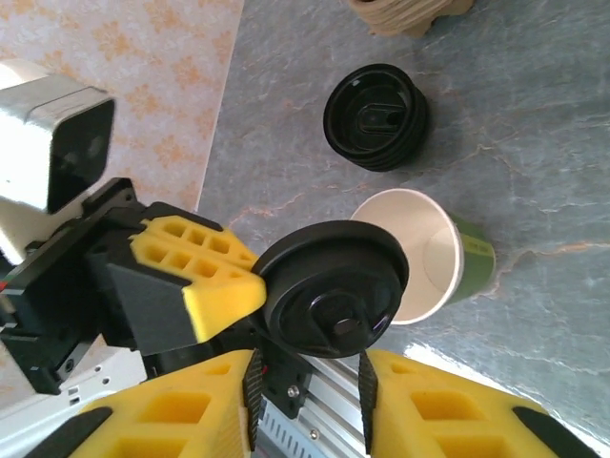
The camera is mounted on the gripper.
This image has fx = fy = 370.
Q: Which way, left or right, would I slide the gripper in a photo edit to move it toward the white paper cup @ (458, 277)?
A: right
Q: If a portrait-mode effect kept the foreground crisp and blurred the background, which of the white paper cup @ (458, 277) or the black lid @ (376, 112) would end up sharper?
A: the white paper cup
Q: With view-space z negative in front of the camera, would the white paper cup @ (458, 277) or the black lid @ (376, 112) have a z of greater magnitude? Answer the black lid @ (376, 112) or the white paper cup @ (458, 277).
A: the black lid
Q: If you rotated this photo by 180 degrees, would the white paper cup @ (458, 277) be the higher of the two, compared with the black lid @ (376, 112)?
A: yes
